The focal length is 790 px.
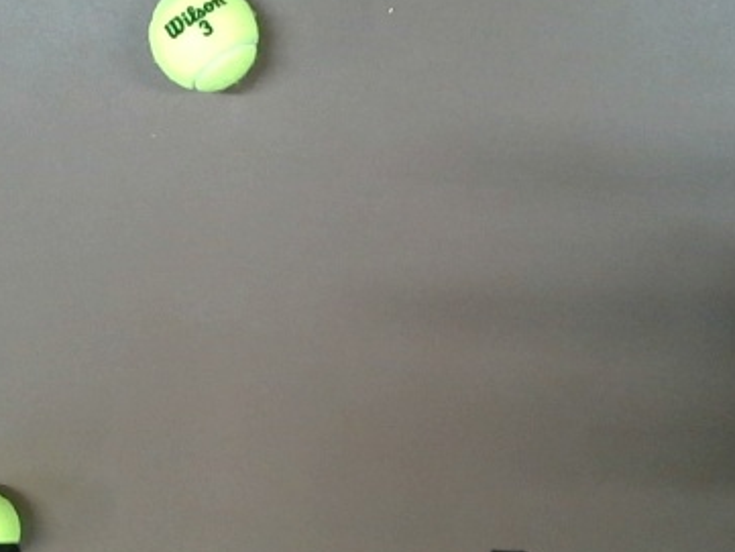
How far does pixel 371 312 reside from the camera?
59.1 cm

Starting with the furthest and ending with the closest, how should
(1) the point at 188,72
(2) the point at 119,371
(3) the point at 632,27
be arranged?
(2) the point at 119,371 → (3) the point at 632,27 → (1) the point at 188,72

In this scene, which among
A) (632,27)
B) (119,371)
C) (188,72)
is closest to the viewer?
(188,72)

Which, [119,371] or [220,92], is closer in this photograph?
[220,92]

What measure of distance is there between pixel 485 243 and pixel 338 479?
0.720 ft

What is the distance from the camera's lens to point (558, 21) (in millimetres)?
543

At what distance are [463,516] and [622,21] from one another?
1.270ft

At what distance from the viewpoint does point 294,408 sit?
23.97 inches

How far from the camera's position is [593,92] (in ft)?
1.824

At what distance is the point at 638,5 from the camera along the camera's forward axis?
542 millimetres

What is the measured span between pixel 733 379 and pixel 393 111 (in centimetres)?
32.9

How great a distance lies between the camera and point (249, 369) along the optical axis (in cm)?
59.9

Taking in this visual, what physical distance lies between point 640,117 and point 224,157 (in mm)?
290

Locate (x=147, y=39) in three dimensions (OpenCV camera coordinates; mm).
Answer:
(-151, -162, 535)

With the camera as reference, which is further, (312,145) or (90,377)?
(90,377)

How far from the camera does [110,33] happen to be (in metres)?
0.533

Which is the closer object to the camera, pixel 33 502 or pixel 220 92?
pixel 220 92

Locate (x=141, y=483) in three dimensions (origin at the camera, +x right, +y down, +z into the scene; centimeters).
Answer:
(-18.3, 16.8, 62.1)

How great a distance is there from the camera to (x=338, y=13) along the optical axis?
53.6 cm

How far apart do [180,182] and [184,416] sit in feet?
0.602

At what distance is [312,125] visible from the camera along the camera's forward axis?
55.4 cm

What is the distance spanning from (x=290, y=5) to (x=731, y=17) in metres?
0.295

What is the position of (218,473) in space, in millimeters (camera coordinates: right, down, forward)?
(-119, 158, 621)
